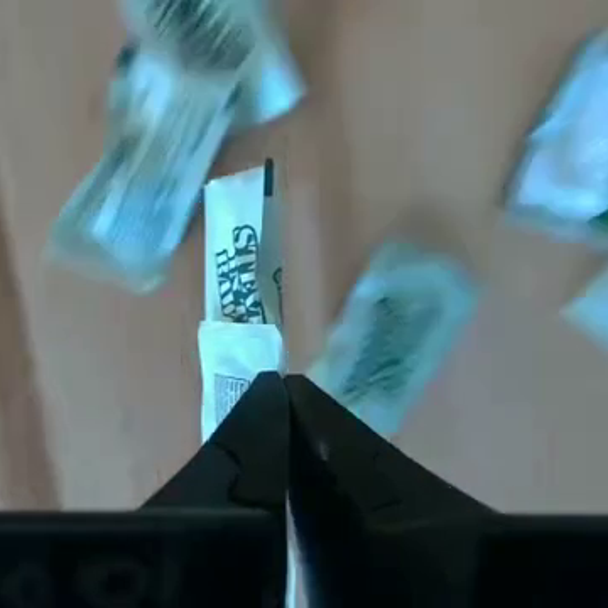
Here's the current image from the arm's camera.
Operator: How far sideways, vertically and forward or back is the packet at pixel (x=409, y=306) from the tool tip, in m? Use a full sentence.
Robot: Measured from the fingertips in the gripper frame, the packet at pixel (x=409, y=306) lies 0.040 m to the right, 0.001 m up and 0.055 m forward.
